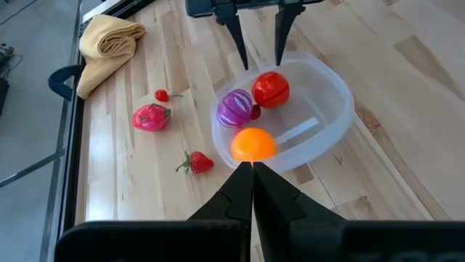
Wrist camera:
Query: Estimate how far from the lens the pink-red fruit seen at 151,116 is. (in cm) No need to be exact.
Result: Around 39 centimetres.
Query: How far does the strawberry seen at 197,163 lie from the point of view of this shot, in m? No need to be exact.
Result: Close to 0.34 metres.
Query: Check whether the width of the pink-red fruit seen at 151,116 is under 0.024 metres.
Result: No
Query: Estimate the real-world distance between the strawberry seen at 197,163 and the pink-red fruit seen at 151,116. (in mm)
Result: About 125 millimetres apart.
